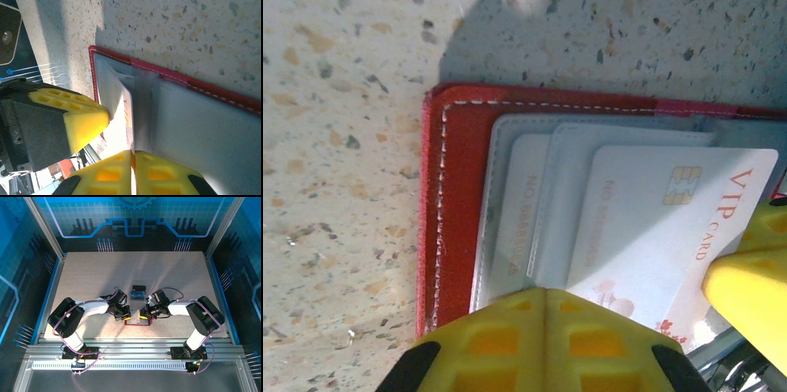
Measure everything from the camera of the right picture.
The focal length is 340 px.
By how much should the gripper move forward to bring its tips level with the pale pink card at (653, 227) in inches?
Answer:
Approximately 0.4 in.
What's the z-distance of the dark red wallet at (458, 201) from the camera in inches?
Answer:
It's about 2.7 in away.
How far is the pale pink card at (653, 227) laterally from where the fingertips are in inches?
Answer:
It's 1.2 in to the right.
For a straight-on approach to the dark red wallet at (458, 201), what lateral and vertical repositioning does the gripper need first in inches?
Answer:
0.7 in to the left and 1.5 in up should do it.
